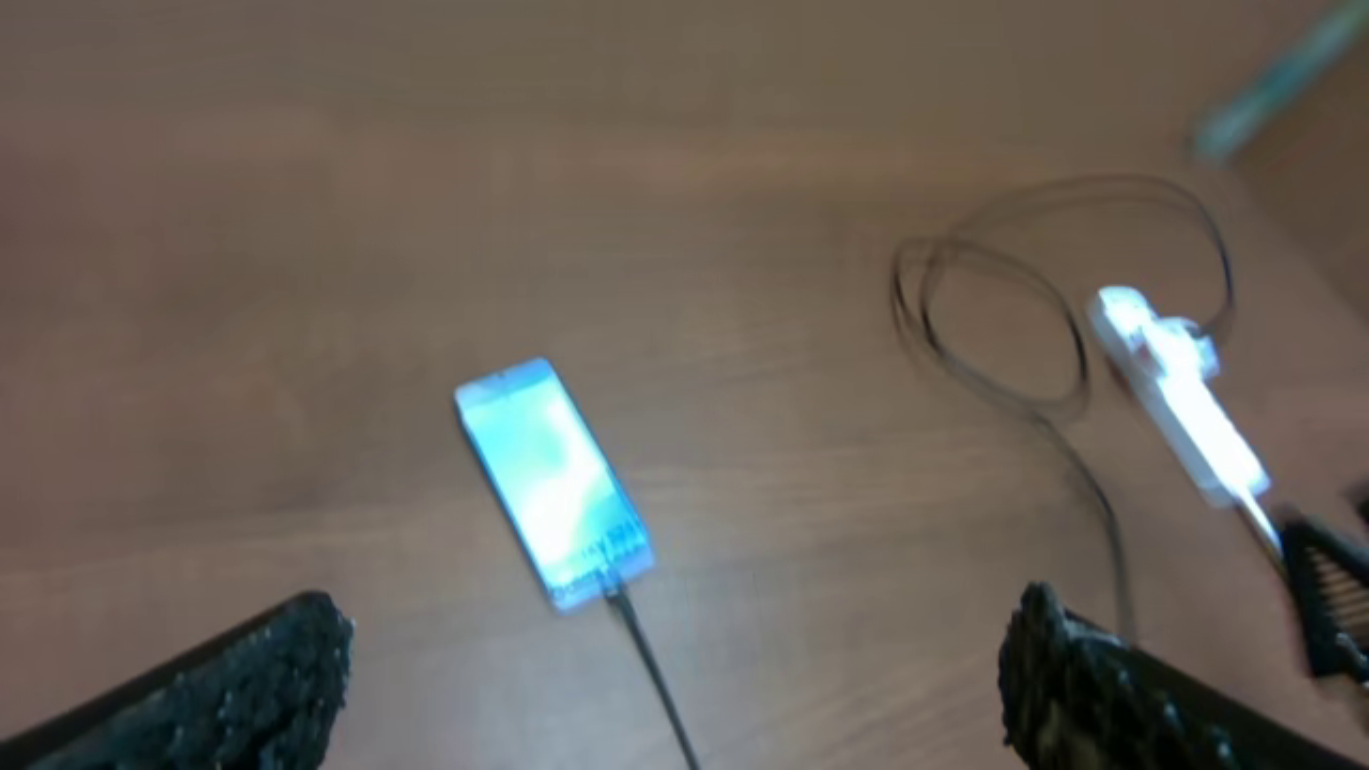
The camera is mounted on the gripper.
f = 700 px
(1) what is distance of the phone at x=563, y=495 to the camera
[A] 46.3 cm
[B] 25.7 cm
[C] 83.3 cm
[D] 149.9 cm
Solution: [A]
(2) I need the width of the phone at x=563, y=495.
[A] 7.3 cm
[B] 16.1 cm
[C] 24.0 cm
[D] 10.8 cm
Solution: [A]
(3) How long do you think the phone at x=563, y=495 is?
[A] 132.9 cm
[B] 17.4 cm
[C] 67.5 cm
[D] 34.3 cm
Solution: [B]
